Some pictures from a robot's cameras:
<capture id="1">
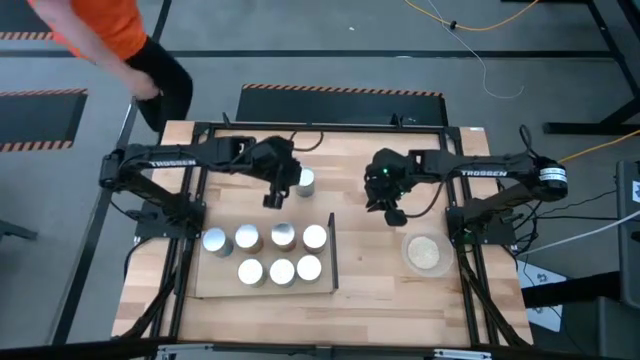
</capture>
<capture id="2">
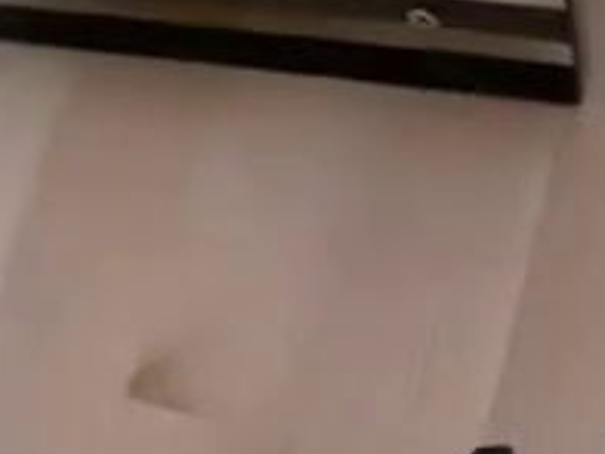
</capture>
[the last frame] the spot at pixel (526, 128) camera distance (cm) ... 26
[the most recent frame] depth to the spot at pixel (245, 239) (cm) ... 27
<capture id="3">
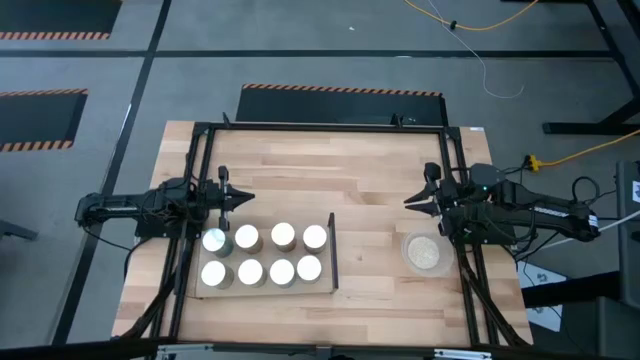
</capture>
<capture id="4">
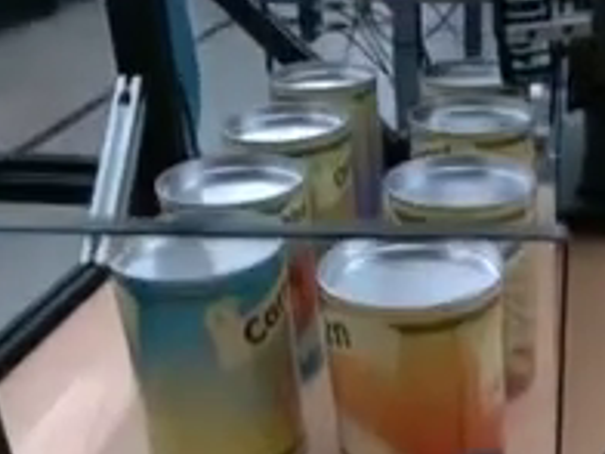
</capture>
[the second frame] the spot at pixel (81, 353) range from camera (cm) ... 28
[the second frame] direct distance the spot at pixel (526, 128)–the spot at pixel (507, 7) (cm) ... 4
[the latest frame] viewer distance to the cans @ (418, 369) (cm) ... 34
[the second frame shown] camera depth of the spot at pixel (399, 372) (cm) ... 25
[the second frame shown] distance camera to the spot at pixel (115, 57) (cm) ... 31
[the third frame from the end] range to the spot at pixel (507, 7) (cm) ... 23
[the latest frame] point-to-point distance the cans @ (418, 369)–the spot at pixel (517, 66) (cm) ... 29
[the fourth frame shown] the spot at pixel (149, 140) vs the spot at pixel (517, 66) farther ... spot at pixel (149, 140)
